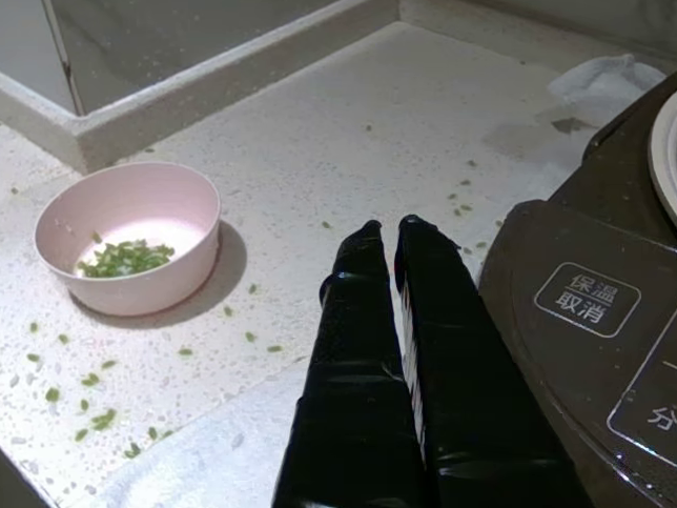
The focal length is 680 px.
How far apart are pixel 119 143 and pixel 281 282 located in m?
0.206

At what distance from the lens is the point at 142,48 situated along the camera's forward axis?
0.550 metres

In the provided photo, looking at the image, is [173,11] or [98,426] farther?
[173,11]

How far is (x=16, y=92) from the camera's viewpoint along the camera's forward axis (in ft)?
1.869

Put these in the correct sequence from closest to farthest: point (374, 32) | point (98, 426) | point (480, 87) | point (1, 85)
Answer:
point (98, 426) < point (1, 85) < point (480, 87) < point (374, 32)

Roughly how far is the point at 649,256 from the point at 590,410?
0.051 metres

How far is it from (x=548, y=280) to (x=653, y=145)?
0.132 m

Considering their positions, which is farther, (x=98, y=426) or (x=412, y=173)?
(x=412, y=173)

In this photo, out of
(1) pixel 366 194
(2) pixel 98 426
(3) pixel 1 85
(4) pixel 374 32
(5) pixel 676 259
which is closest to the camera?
(5) pixel 676 259

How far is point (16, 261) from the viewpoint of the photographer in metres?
0.471

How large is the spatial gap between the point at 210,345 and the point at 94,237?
0.433 ft

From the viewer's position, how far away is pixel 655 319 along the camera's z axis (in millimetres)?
159

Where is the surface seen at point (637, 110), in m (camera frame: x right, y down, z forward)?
(0.136, -0.065, 0.305)

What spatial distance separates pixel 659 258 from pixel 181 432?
26.7cm

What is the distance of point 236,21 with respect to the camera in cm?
61.3

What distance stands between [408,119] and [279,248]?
20.2 cm

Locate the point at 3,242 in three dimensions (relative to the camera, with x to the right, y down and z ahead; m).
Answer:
(-0.242, -0.008, 0.485)

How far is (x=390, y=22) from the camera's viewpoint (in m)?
0.755

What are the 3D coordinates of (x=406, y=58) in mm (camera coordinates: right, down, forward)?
(69, -200, 694)

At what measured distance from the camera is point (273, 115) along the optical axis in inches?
24.19

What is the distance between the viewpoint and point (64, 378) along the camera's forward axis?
392mm

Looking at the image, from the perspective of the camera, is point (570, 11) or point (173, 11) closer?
point (173, 11)

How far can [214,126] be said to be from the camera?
0.600 m
